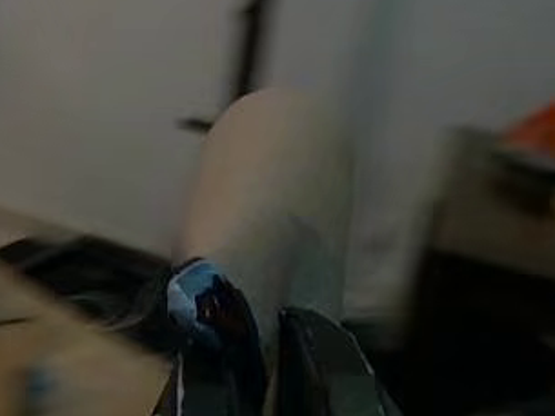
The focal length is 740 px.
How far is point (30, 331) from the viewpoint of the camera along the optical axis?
41.3 cm

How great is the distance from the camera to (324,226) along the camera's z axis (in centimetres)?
12.8

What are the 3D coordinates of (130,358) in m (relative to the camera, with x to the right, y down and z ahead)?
(-0.091, 0.093, 0.450)

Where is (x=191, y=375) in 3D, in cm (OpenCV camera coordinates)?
(-1.0, 1.9, 8.4)

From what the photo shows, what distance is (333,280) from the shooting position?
0.415ft

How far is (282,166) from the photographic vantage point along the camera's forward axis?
12.8 centimetres

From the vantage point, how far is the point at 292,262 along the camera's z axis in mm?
114

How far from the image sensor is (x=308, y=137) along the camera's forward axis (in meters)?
0.138

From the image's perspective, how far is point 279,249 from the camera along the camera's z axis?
111mm

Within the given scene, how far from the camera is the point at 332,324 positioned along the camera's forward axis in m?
0.097

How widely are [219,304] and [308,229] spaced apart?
0.037 meters

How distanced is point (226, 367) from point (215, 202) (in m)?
0.036

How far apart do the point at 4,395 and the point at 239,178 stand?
0.294m

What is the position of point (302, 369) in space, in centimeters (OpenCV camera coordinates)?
(0.3, 1.9, 8.9)

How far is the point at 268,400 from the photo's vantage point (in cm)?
9.5
